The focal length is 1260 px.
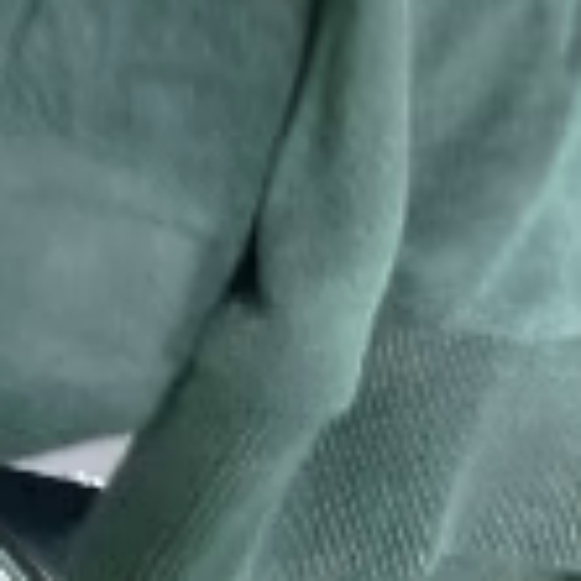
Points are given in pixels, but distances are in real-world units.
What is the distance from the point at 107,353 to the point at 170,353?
0.036 feet

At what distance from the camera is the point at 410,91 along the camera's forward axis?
24.0cm

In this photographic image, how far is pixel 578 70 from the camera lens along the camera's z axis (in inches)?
10.03

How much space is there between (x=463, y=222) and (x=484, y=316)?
0.021 meters

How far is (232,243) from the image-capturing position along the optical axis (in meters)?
0.200

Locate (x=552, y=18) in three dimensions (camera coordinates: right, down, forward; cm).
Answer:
(5.1, -5.3, 25.1)

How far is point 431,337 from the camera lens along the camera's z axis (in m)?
0.250

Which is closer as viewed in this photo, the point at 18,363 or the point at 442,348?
the point at 18,363

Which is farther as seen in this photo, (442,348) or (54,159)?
(442,348)

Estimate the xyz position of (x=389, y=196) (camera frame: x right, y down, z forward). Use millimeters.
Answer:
(16, -15, 199)

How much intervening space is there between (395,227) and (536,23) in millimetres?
71

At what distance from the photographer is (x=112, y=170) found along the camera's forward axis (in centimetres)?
18.8

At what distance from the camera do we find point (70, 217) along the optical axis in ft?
0.606

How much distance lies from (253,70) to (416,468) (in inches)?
3.69

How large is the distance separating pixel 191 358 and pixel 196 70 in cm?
4.4

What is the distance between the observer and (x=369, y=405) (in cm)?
24.8

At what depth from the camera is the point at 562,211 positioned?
25.9 centimetres

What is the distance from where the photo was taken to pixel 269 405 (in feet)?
0.651

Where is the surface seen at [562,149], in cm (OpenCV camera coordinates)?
(5.4, -2.8, 25.3)

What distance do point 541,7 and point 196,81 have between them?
0.284 ft
